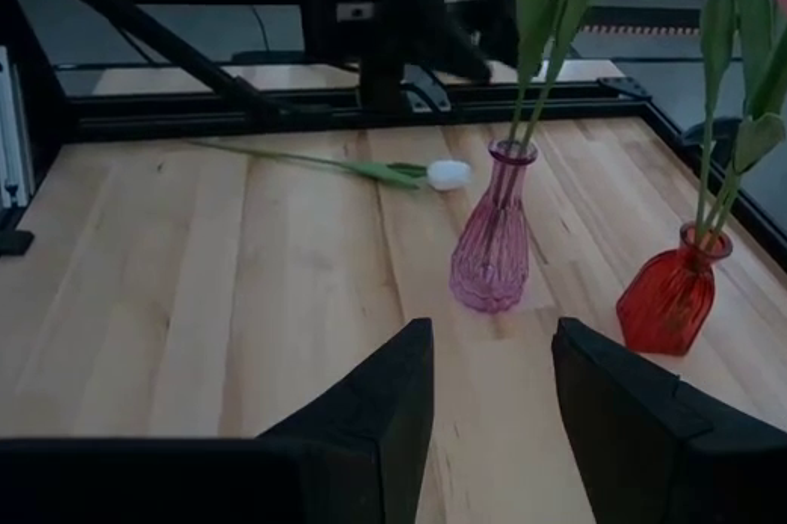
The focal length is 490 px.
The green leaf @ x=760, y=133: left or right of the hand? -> right
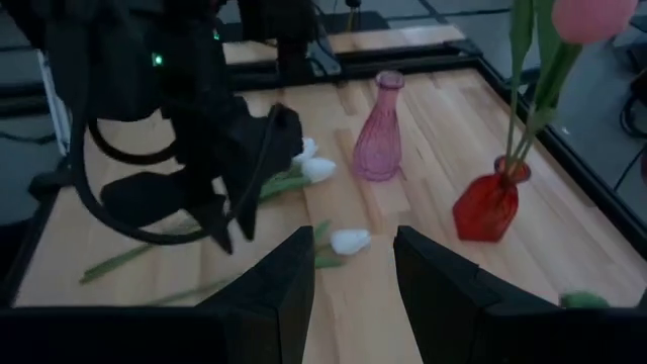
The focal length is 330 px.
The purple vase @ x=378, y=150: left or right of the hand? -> right
